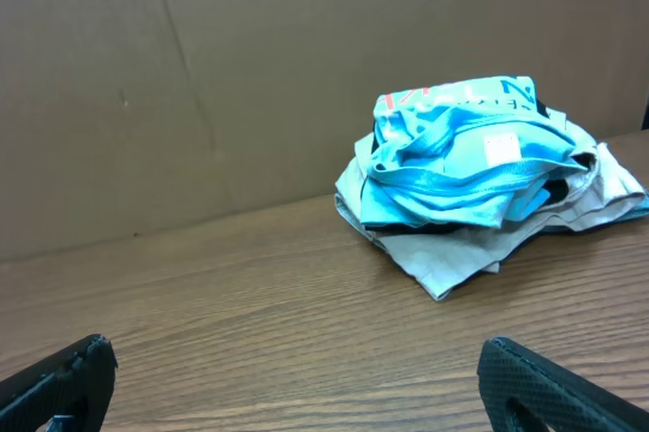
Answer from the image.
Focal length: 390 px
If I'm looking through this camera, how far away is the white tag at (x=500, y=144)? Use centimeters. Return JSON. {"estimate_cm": 32.8}
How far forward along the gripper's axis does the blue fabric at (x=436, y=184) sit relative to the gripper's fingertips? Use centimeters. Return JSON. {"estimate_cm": 25.2}
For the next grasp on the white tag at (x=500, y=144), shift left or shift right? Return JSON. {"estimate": "right"}
